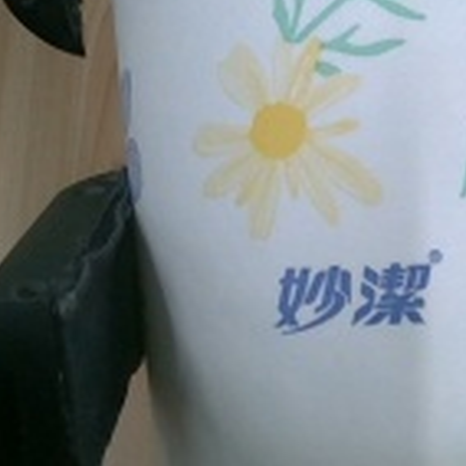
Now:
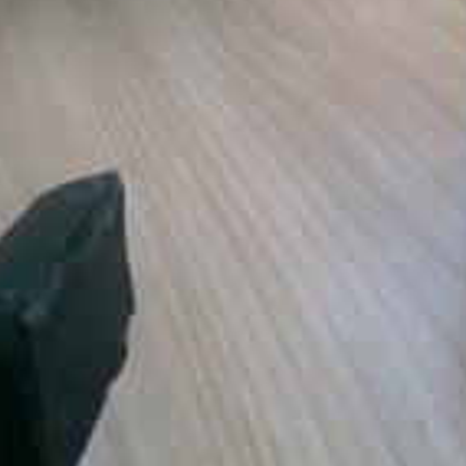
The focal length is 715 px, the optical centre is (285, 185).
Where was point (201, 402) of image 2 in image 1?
out of view
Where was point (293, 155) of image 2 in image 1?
out of view
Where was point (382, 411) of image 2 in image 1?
out of view
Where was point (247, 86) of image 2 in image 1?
hidden
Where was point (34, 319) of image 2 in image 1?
on the gripper
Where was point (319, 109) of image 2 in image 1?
out of view
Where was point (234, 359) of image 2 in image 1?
out of view
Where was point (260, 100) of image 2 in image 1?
out of view
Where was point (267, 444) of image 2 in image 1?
out of view
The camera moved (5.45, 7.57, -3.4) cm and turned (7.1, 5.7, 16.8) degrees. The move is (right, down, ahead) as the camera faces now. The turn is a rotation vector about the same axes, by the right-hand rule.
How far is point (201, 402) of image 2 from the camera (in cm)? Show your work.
In image 1: out of view, so can't triangulate
Estimated depth ≈ 18.3 cm
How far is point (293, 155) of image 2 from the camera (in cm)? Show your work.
In image 1: out of view, so can't triangulate
Estimated depth ≈ 23.0 cm
